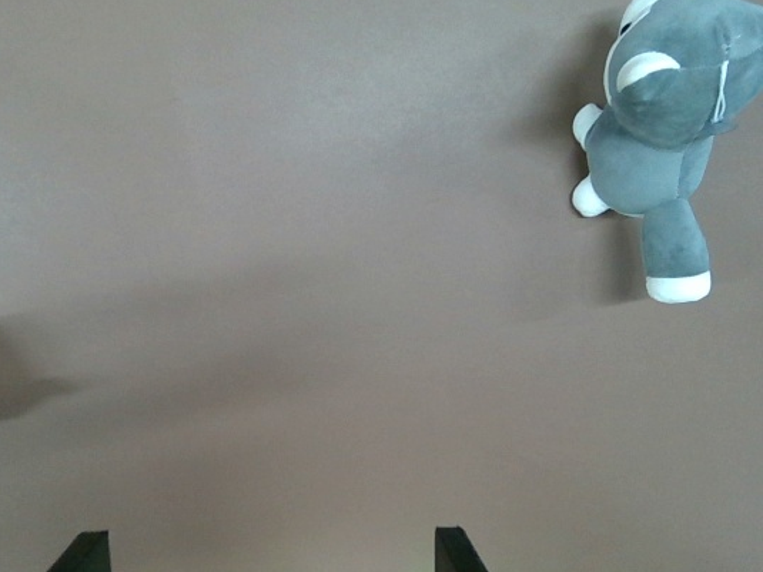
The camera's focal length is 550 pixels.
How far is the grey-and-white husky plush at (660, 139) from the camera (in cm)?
48.7
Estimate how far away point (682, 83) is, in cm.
41.6
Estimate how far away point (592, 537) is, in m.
0.701
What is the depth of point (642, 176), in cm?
50.0
